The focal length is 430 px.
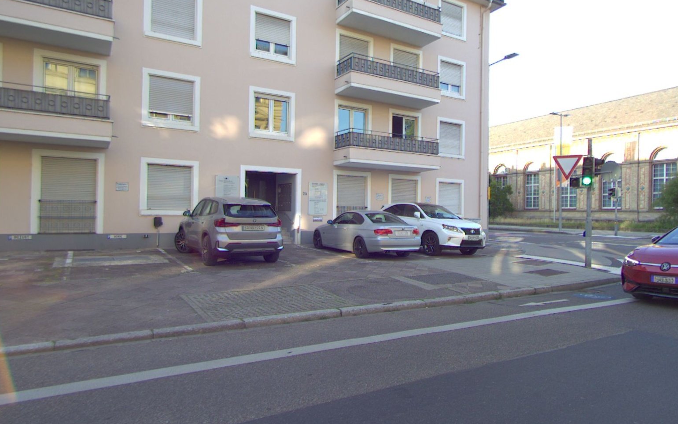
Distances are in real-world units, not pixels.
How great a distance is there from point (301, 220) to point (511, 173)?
157ft

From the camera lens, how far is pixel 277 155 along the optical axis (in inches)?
615

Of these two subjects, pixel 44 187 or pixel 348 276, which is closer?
pixel 348 276

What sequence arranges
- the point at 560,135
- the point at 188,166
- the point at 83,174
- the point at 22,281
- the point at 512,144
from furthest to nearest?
the point at 512,144
the point at 560,135
the point at 188,166
the point at 83,174
the point at 22,281

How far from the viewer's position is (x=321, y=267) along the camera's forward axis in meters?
10.1

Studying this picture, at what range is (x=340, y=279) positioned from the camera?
8989 millimetres

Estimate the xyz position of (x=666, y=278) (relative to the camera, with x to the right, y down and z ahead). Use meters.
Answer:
(5.78, 1.12, 7.68)

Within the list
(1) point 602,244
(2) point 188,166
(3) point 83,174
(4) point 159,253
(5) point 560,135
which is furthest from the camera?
(5) point 560,135

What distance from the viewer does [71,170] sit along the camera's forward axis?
12.5 metres

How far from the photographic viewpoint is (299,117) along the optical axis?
1606 cm

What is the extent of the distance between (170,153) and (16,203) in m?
4.26

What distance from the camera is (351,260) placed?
37.1 feet

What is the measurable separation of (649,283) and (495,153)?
54.7m

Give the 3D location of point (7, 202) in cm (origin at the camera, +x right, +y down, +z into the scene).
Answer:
(-893, -23, 1166)

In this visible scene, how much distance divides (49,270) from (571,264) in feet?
42.3

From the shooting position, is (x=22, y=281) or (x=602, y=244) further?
(x=602, y=244)

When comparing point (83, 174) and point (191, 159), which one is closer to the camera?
point (83, 174)

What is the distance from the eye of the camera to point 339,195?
17132mm

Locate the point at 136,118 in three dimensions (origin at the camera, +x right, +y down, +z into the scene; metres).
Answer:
(-6.20, -2.74, 13.23)

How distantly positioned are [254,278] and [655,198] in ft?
134

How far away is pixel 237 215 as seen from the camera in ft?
32.6

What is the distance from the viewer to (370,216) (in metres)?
12.7

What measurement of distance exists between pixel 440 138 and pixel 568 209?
122 feet
